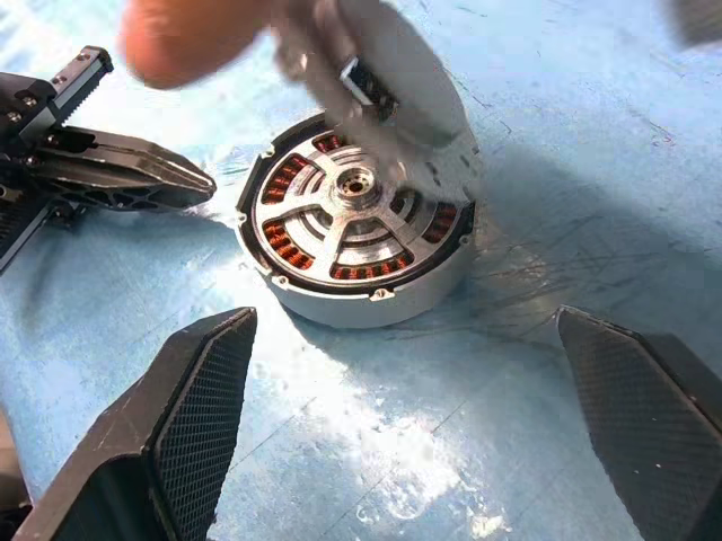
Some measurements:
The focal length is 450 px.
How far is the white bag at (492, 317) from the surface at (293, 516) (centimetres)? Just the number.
Not found
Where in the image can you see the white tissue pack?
Not found
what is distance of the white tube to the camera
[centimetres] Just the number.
Not in view
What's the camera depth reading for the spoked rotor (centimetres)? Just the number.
16.6
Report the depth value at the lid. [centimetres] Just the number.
11.3
